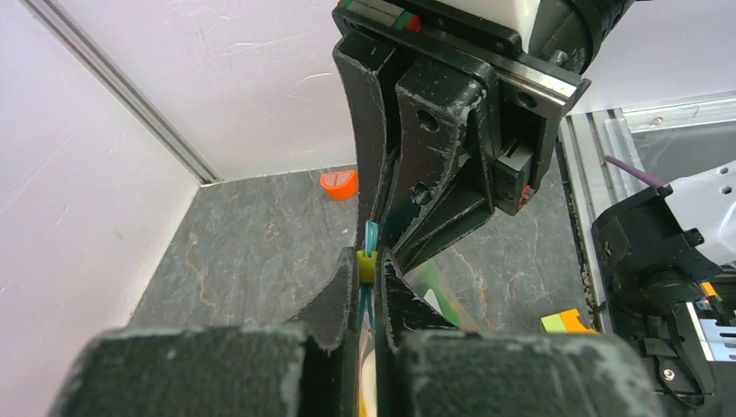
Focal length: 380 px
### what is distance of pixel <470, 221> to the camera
roughly 7.1 in

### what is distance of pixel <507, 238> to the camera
roughly 20.0 in

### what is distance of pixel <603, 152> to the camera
roughly 21.3 in

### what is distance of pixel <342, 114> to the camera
roughly 26.2 in

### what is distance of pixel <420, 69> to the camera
roughly 4.0 in

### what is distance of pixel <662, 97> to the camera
roughly 21.8 in

